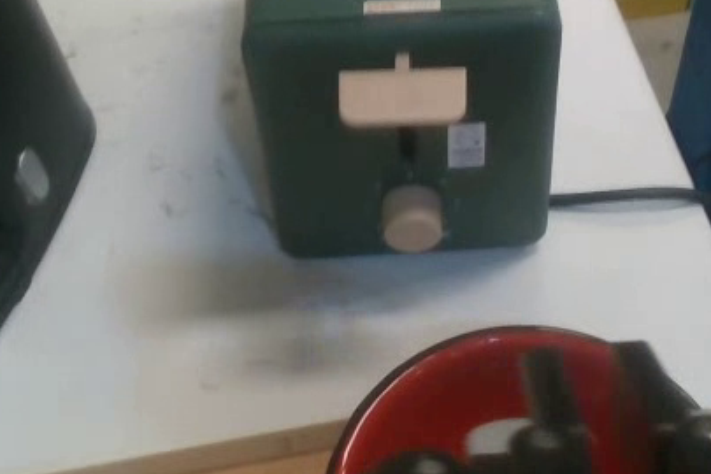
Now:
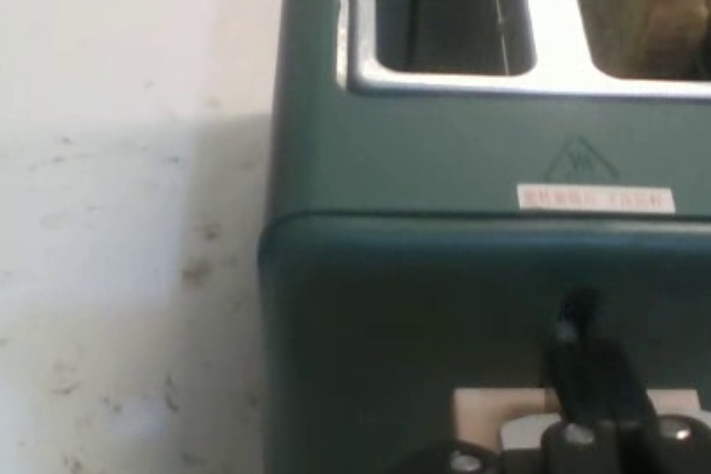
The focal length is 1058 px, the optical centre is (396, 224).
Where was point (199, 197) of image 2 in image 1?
[228, 49]
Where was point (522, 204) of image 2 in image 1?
[365, 11]
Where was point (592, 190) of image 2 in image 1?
[402, 2]
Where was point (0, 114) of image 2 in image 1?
[94, 6]
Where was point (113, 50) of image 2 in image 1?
out of view
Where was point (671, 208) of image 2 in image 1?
[439, 7]
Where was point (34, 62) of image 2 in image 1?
out of view
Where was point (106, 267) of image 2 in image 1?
[173, 96]
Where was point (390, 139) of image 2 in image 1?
out of view
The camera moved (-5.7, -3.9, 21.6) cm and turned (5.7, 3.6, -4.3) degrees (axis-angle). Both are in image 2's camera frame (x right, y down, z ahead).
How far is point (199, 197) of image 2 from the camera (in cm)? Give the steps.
Same point in image 1: (228, 49)
Lens distortion: small
Without the rotation = (228, 49) rotated by (-5.7, -3.6, 4.3) degrees = (171, 140)
Shift in y = 140 - 197 = -57 px
Pixels from centre = 140 - 224 = -84 px
Depth = (focal length * move down - pixels from centre * move ahead) / shift = (1058 * (-3.9) - (-84) * 21.6) / (-57) = (-4126.2 - (-1814.4)) / (-57) = -2311.8 / (-57) = 40.6 cm
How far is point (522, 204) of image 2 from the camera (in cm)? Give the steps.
Same point in image 1: (365, 11)
Lens distortion: small
Without the rotation = (365, 11) rotated by (-5.7, -3.6, 4.3) degrees = (311, 114)
Shift in x = 311 - 522 = -211 px
Pixels from centre = 311 - 396 = -85 px
Depth = (focal length * move right - pixels from centre * move ahead) / shift = (1058 * (-5.7) - (-85) * 21.6) / (-211) = (-6030.6 - (-1836)) / (-211) = -4194.6 / (-211) = 19.9 cm
